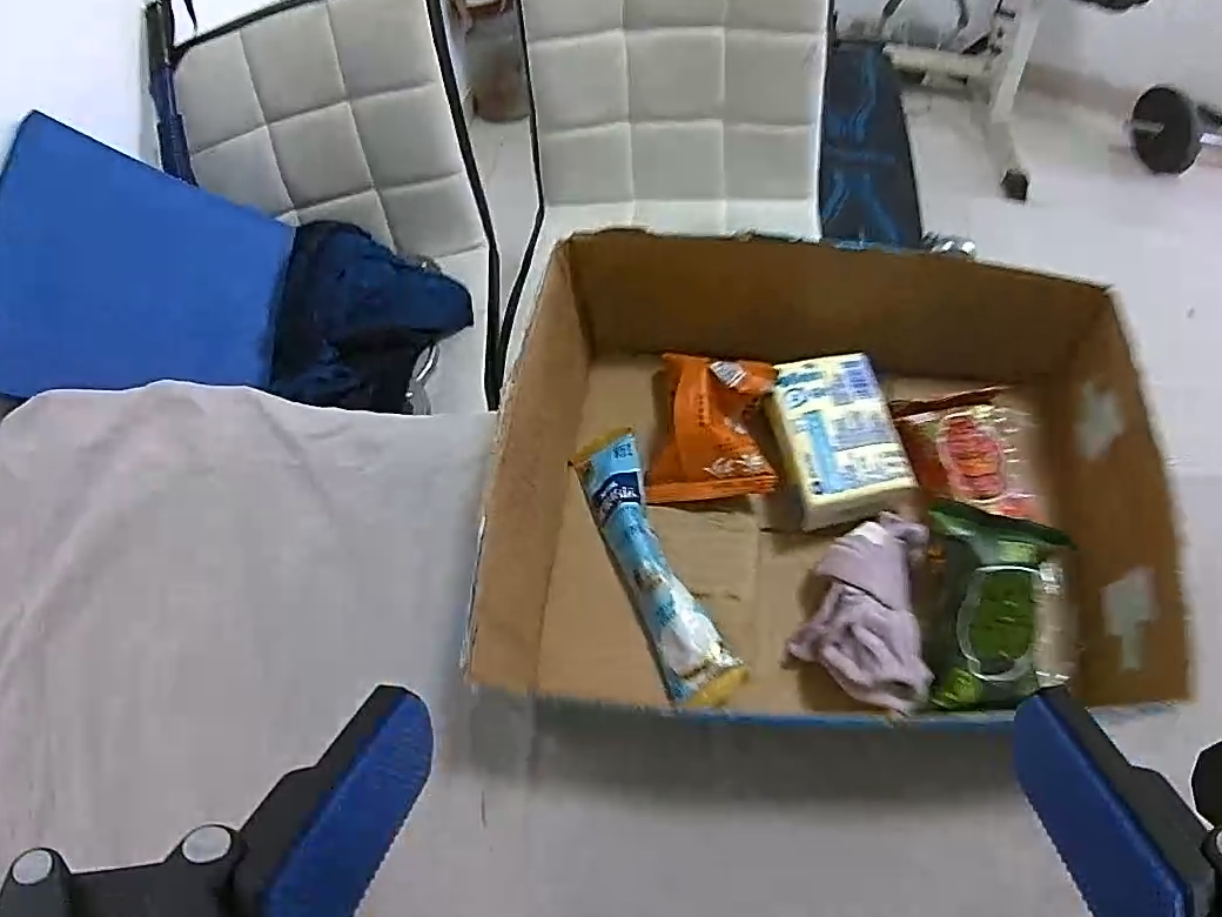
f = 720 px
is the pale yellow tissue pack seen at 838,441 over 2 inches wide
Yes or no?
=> Yes
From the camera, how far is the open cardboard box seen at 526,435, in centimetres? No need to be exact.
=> About 36 centimetres from the camera.
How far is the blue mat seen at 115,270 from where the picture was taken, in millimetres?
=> Close to 552 millimetres.
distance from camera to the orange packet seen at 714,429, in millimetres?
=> About 400 millimetres.
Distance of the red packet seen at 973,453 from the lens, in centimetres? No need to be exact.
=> Roughly 42 centimetres from the viewpoint.
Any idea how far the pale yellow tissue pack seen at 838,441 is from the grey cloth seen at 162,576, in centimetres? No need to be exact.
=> I'd say 47 centimetres.
